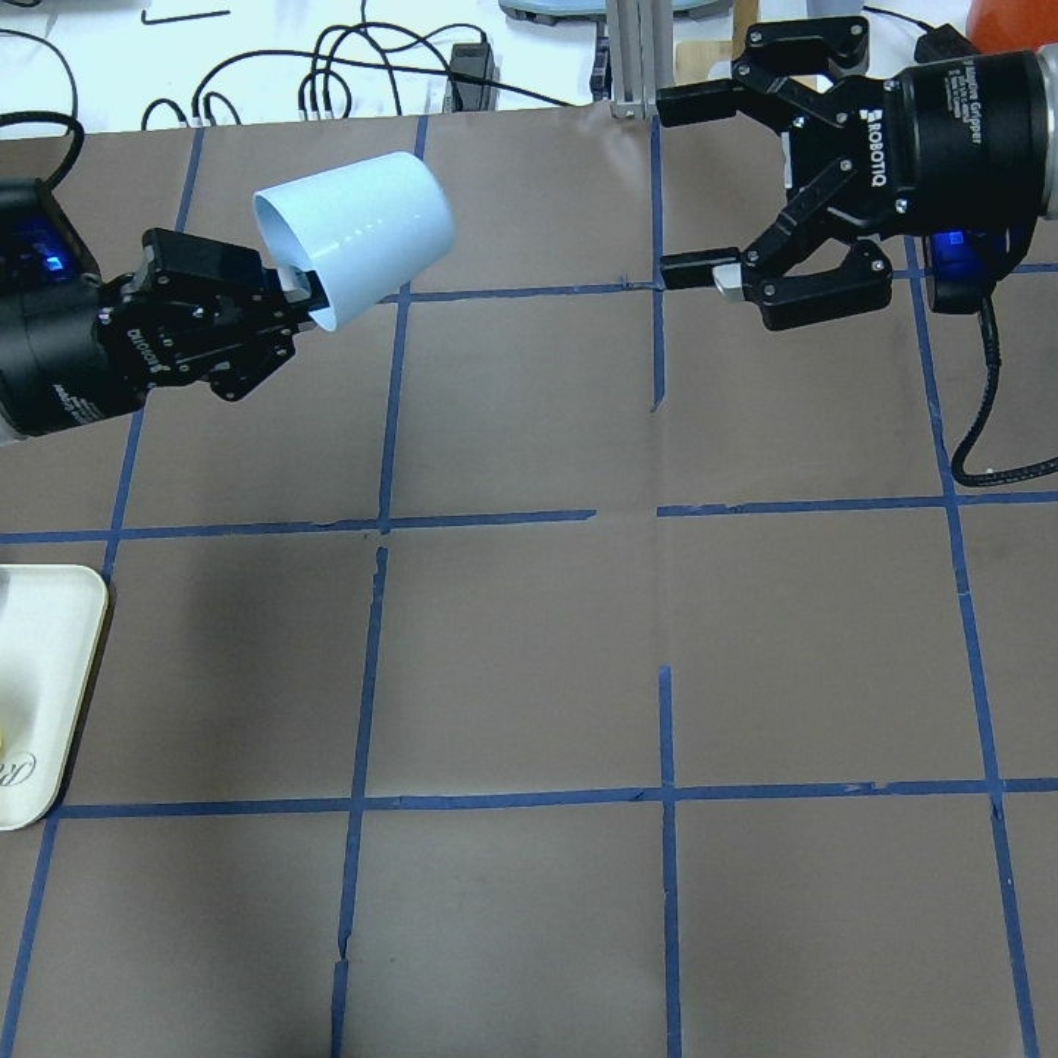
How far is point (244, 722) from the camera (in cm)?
82.8
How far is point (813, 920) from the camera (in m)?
0.74
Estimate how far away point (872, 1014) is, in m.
0.71
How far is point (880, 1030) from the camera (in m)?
0.71
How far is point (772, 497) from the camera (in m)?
0.88
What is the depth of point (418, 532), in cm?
88.9
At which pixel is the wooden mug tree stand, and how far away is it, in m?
(697, 58), 1.197 m
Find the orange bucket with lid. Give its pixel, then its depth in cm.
(992, 27), 112.0 cm
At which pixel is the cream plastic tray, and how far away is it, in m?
(28, 661), 0.858 m
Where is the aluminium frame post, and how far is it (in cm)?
(641, 33), 97.3 cm
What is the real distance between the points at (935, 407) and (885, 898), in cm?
41.4
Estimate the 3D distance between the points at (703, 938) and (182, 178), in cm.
90.9
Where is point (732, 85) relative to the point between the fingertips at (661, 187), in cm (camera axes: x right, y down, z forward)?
3.4, -4.9, -0.1
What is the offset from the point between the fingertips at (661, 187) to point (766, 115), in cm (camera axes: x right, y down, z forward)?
5.1, -3.8, 0.7
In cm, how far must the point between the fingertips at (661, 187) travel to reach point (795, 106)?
7.2
